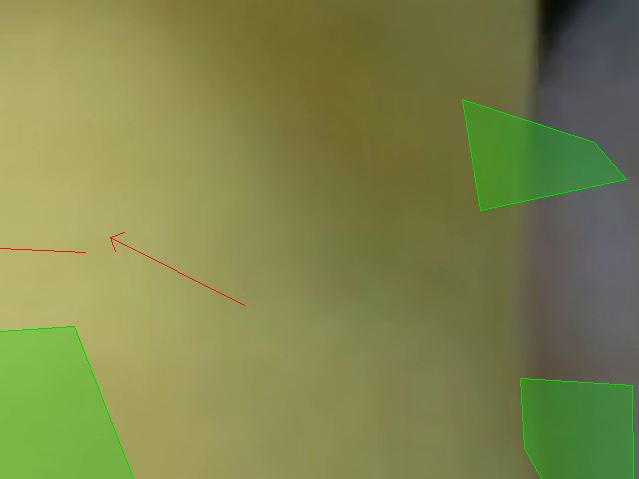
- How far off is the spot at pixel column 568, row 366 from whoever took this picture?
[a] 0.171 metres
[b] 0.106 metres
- b
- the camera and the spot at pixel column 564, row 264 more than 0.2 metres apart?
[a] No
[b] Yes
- a
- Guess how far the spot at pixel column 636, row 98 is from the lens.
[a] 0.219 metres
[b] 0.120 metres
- b
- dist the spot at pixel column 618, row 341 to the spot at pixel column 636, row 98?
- 0.029 metres
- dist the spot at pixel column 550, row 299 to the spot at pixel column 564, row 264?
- 0.004 metres
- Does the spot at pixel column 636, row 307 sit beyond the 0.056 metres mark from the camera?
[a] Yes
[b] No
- a
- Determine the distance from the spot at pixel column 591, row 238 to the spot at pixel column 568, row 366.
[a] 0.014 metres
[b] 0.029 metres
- a
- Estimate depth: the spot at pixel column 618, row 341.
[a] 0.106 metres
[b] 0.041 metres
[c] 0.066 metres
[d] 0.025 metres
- a
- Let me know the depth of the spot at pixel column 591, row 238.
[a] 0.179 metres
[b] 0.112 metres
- b
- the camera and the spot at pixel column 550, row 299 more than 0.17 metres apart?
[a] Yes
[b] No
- b
